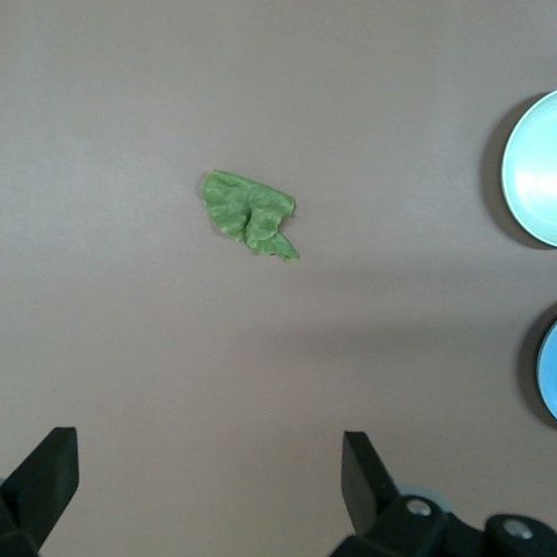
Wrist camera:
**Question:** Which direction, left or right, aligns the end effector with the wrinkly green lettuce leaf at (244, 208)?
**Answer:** Right

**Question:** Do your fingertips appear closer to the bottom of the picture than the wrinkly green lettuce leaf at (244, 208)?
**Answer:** Yes

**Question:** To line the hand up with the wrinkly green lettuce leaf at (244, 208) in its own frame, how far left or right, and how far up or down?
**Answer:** 2 centimeters right and 12 centimeters up

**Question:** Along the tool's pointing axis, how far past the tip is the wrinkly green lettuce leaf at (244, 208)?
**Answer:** ~41 centimeters

